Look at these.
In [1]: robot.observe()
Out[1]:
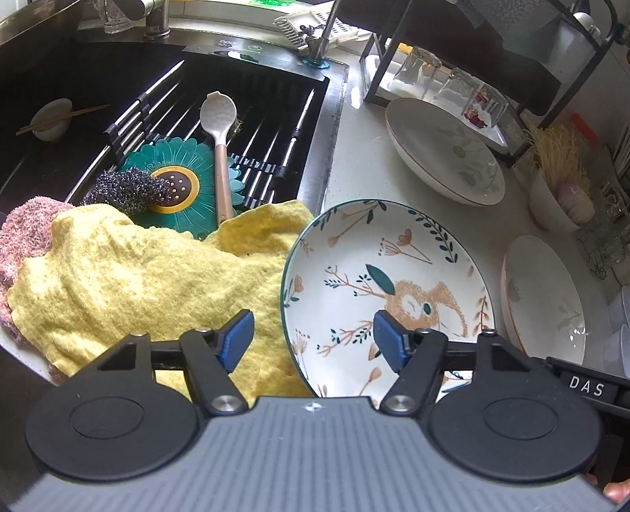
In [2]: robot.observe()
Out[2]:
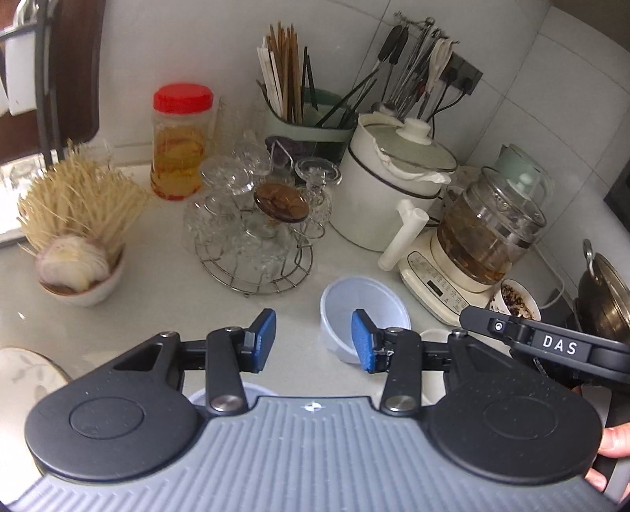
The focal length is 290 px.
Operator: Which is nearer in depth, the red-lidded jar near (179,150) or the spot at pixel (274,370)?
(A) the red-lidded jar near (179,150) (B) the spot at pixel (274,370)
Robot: (B)
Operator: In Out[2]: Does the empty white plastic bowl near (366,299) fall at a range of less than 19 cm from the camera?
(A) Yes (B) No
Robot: (B)
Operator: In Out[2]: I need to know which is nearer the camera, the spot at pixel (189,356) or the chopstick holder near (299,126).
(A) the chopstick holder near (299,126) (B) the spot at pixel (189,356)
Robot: (B)
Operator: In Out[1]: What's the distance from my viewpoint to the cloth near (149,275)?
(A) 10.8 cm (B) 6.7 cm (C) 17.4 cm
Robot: (C)
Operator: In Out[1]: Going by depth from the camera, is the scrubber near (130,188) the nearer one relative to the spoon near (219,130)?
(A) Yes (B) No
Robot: (A)
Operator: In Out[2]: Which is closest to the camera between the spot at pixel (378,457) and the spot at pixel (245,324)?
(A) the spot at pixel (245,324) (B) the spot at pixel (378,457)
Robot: (B)
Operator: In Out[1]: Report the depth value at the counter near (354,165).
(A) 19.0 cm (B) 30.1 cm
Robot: (B)
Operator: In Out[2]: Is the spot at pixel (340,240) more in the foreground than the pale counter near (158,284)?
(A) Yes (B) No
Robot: (B)
